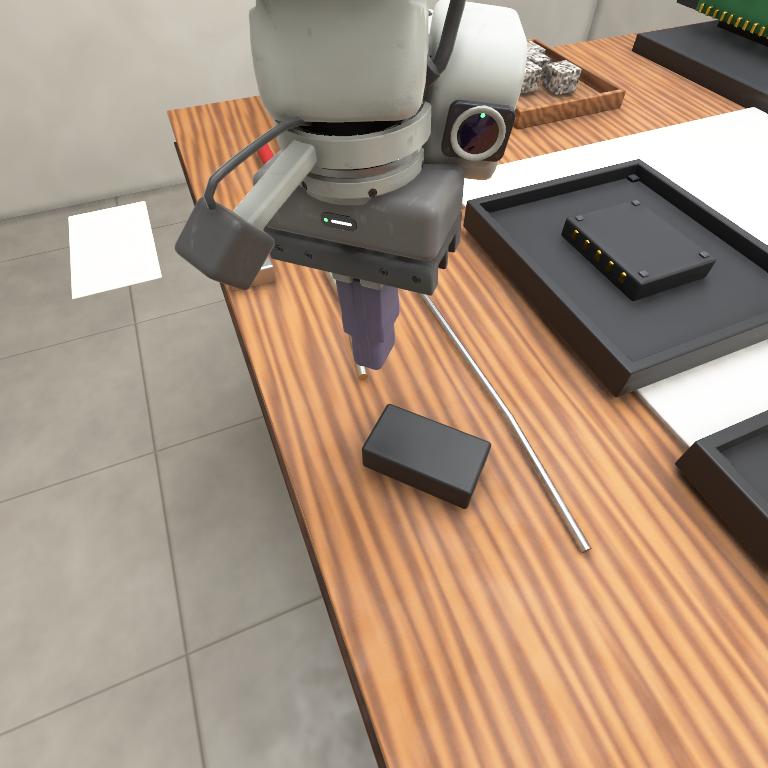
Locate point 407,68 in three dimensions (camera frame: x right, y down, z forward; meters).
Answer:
(0.008, -0.113, 0.177)

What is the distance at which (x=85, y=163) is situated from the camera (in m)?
1.856

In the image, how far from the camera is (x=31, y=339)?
4.914 ft

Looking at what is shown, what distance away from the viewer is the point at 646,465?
0.400 m

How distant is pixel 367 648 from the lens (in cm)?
31.7

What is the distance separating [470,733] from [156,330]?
4.896 ft

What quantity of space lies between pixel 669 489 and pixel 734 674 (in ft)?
0.415

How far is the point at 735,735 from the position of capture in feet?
0.949

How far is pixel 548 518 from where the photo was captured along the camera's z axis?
1.220ft

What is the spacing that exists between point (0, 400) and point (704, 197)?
5.450 ft

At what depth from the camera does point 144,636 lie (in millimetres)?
991

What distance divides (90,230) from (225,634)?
80.2cm

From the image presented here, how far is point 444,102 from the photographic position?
0.685 feet

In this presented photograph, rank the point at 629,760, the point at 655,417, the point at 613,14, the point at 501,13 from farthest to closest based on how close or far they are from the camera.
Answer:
the point at 613,14, the point at 655,417, the point at 629,760, the point at 501,13

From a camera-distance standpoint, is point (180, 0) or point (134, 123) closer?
point (180, 0)

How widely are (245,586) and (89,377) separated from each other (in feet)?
2.598

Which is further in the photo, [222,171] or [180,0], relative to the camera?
[180,0]

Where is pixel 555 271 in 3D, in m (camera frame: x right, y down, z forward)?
(0.179, -0.117, 0.513)

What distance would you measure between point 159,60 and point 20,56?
412mm

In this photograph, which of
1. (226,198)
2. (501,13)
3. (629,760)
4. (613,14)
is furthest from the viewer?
(613,14)

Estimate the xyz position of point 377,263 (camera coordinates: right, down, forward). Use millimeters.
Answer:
(-3, -60, 246)

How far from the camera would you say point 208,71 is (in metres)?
1.796

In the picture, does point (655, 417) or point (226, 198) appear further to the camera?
point (226, 198)
